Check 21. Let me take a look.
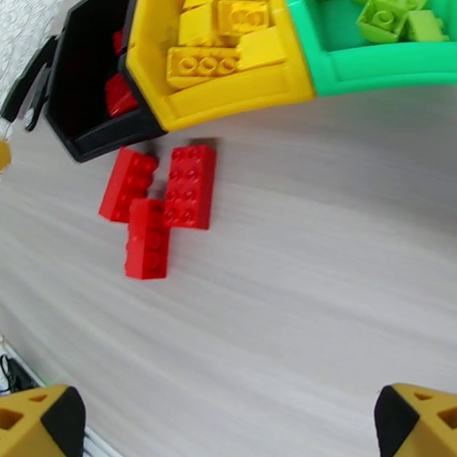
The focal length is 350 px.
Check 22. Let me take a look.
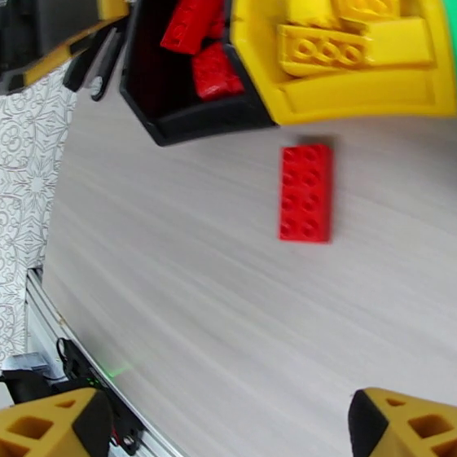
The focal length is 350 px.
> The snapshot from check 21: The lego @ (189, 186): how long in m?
0.062 m.
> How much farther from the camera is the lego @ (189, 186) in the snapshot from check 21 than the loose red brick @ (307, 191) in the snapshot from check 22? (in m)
0.040 m.
